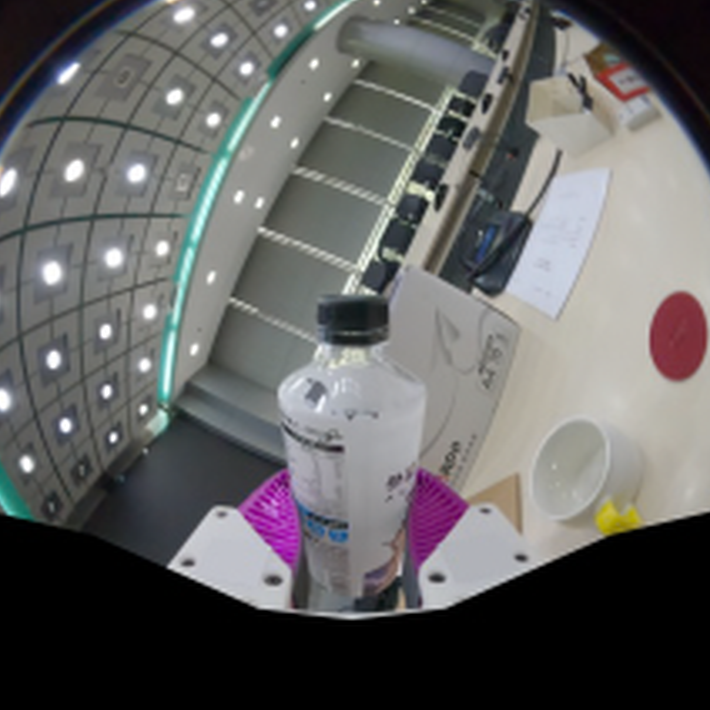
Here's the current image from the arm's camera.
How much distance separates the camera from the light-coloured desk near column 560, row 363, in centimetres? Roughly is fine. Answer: 31 centimetres.
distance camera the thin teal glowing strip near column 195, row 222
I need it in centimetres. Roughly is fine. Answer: 280 centimetres.
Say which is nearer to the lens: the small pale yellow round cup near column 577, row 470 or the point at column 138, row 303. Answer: The small pale yellow round cup near column 577, row 470.
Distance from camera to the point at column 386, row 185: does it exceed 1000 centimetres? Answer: No.
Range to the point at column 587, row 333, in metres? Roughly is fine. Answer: 0.27 metres.
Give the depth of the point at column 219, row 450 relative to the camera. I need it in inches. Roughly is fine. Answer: 161 inches.
